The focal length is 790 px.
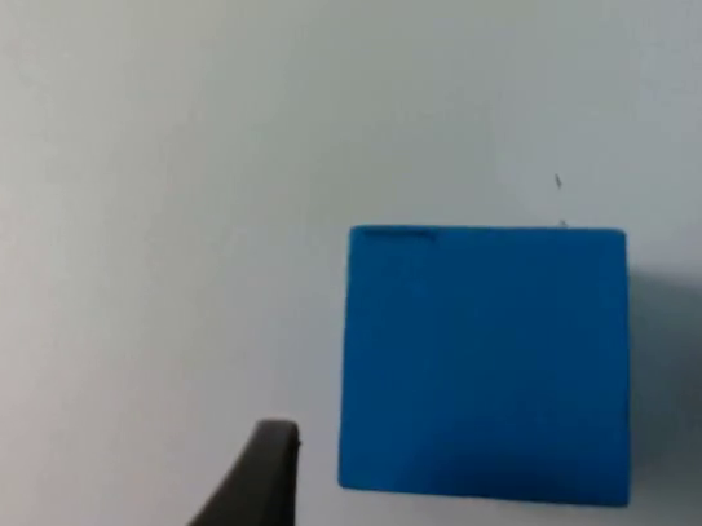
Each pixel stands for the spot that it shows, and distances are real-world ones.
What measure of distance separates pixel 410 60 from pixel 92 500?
14.7 cm

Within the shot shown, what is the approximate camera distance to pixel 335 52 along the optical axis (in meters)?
0.221

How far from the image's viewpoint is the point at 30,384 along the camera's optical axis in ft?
0.709

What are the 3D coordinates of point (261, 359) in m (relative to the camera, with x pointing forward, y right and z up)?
(0.209, -0.024, -0.026)

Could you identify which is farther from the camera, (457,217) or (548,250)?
(457,217)

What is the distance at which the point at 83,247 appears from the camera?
0.724ft

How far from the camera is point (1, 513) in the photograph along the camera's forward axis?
0.693ft

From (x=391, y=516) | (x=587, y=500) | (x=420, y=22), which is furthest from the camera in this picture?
(x=420, y=22)

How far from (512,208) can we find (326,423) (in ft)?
0.243

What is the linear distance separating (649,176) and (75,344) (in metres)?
0.159

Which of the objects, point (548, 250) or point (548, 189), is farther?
point (548, 189)

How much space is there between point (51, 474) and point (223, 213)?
8.4cm

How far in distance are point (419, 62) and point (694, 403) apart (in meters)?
0.112

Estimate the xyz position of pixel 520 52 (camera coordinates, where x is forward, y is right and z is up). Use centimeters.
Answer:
(21.4, 4.5, 5.7)

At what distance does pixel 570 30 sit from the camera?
8.42 inches

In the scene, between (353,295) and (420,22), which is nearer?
(353,295)

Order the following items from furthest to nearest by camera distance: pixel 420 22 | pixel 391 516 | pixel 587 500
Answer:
pixel 420 22 → pixel 391 516 → pixel 587 500

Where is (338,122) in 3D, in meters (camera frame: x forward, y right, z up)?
(0.217, -0.004, 0.039)

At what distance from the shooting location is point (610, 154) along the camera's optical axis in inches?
8.15

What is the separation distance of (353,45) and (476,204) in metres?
0.057

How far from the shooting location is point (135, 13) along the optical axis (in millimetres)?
231

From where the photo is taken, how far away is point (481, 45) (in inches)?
8.51

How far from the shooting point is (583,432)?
0.142 meters
